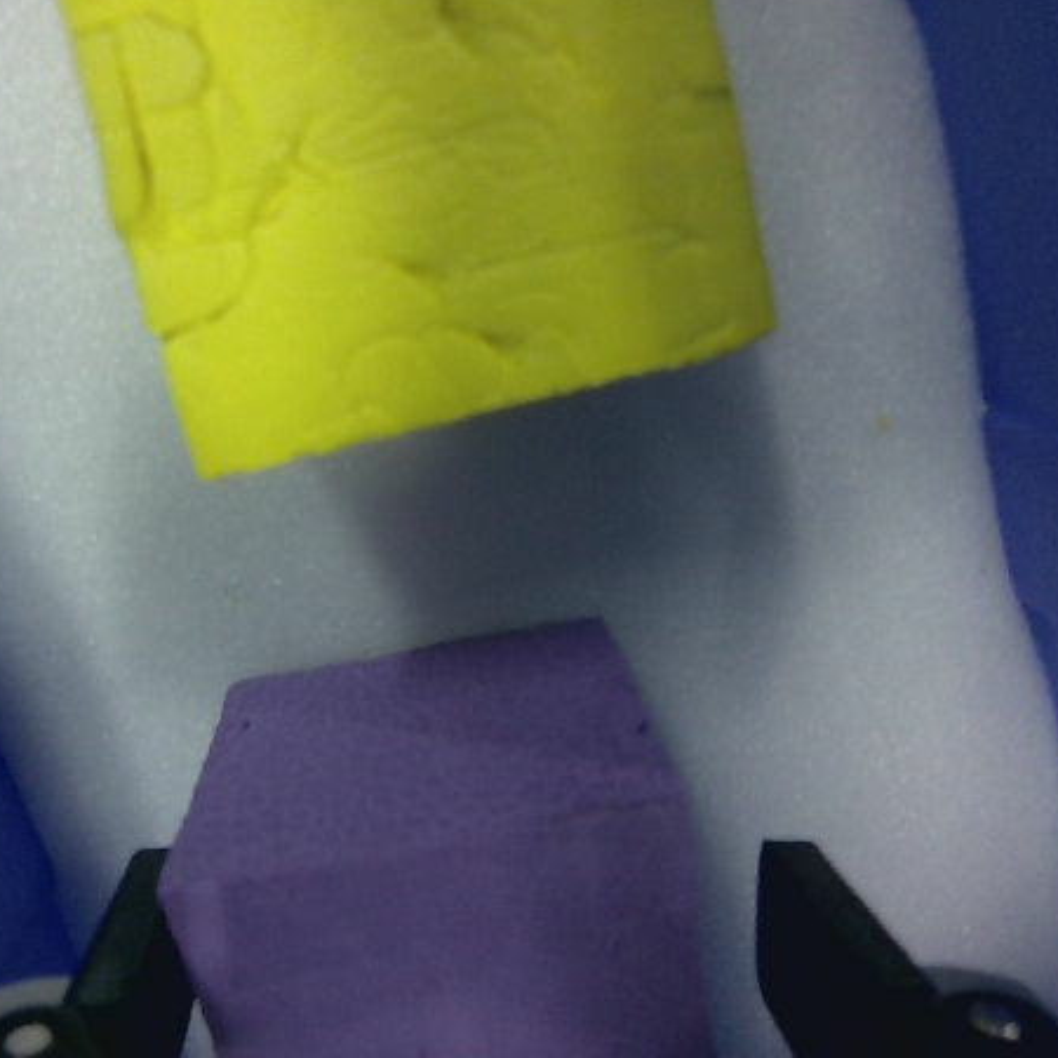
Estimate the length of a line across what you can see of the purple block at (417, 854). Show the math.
Real size: about 6.2 cm
Opposite edges: (166, 871), (694, 837)
Size in the image = sqrt((694 - 166)^2 + (871 - 837)^2) = 529 px
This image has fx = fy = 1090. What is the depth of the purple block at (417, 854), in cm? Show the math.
Depth = focal length * real size / size in the image = 1090 * 6.2 / 529 = 12.8 cm
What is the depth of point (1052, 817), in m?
0.186
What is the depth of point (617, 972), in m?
0.132
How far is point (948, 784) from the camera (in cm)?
18.4
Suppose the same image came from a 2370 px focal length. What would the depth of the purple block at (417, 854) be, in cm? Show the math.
Depth = focal length * real size / size in the image = 2370 * 6.2 / 529 = 27.8 cm
